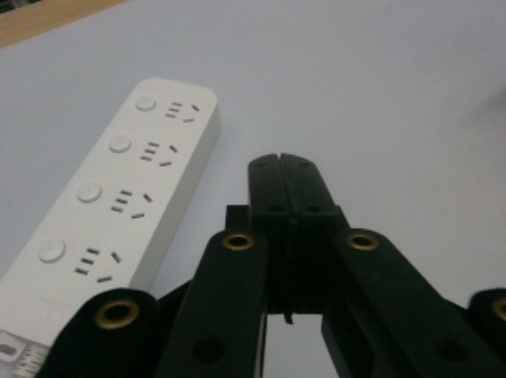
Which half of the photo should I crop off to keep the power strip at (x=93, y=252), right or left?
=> right
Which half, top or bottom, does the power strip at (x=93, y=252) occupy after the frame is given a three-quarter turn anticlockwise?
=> top
